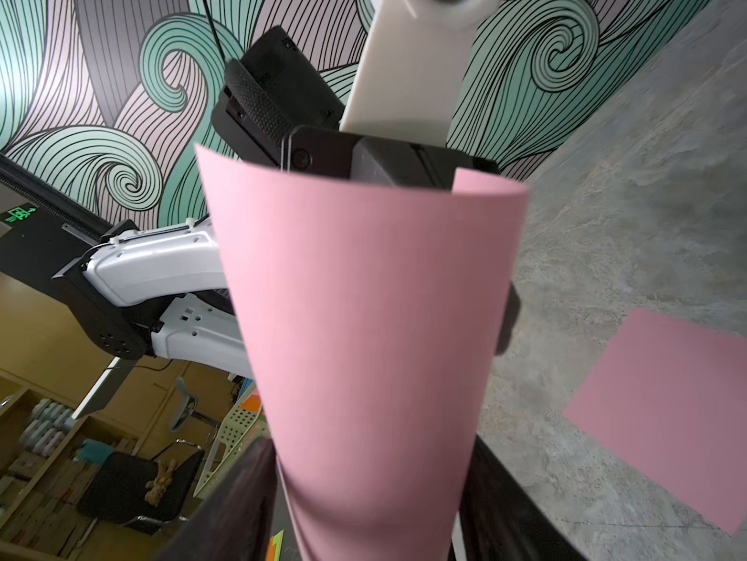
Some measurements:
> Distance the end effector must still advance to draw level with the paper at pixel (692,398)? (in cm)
11.2 centimetres
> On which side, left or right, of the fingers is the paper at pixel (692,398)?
right
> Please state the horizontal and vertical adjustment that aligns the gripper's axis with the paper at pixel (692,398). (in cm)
24.5 centimetres to the right, 9.8 centimetres down
